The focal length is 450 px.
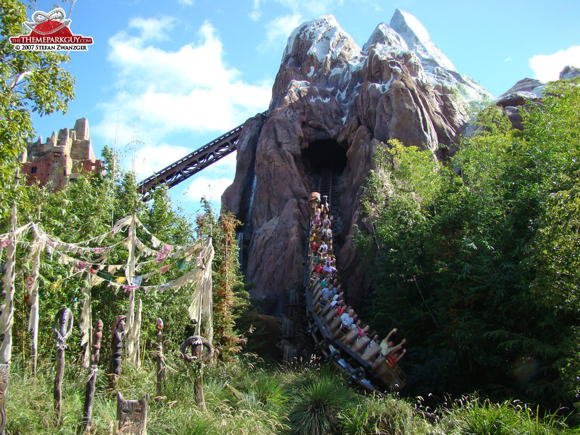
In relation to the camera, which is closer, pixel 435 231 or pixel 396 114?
pixel 435 231

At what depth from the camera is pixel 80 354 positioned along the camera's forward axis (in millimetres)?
10883

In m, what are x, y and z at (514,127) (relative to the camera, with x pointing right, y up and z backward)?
(11.51, 4.59, -23.27)

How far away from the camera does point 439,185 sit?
16781mm

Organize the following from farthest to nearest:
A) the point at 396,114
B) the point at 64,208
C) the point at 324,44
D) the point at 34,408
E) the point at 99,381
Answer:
the point at 324,44 > the point at 396,114 > the point at 64,208 > the point at 99,381 > the point at 34,408

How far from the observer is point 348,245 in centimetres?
2070

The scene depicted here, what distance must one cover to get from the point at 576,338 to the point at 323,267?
9358mm

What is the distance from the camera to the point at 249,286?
19.7m

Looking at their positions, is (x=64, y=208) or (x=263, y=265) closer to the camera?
(x=64, y=208)

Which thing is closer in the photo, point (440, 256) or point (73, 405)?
point (73, 405)

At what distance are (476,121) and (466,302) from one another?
13.2 m

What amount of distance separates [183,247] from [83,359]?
2919 millimetres

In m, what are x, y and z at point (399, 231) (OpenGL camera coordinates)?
(3.65, -0.47, -15.06)

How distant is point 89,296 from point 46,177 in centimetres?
2481

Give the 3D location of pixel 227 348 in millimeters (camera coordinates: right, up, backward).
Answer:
(-1586, -3336, -11578)

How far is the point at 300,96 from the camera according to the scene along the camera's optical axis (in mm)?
27531

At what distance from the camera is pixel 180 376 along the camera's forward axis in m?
8.38

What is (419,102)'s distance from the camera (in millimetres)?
23672

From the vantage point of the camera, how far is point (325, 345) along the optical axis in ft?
43.8

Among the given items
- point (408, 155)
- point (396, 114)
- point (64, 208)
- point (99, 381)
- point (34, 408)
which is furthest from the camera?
point (396, 114)

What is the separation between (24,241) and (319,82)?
25.4 meters

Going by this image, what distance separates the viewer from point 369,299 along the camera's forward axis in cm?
1797

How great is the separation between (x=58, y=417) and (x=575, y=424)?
773cm
